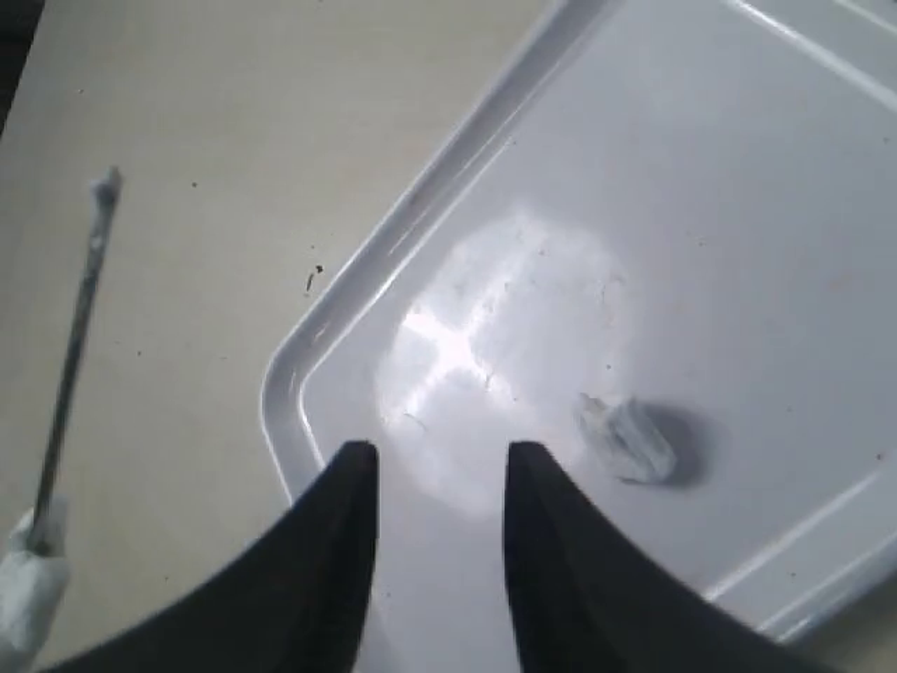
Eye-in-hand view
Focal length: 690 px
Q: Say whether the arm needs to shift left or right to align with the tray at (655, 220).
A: Right for the tray at (655, 220).
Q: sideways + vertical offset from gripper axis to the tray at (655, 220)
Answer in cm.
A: The gripper should go 6.5 cm right and 2.4 cm up.
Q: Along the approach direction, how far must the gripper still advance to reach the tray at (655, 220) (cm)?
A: 10.2 cm ahead.
